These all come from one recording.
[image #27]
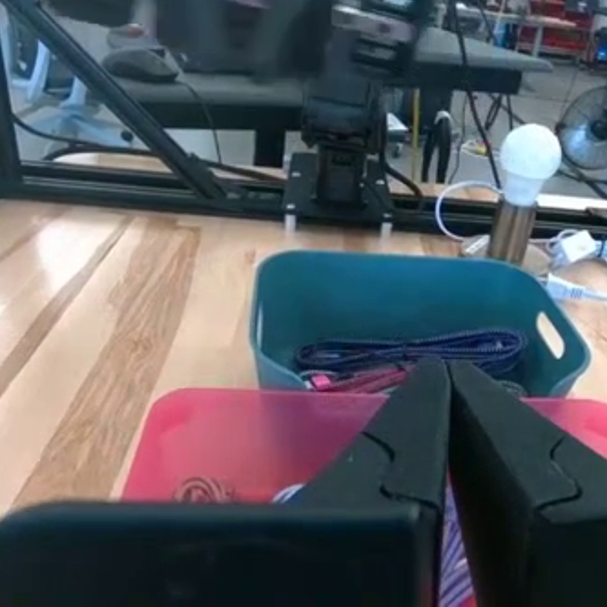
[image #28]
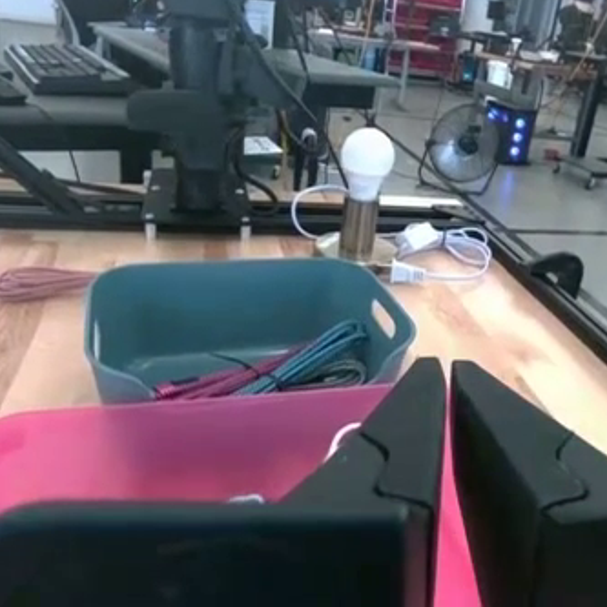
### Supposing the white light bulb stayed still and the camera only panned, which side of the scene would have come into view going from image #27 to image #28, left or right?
right

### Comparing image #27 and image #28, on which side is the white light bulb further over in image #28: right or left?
left

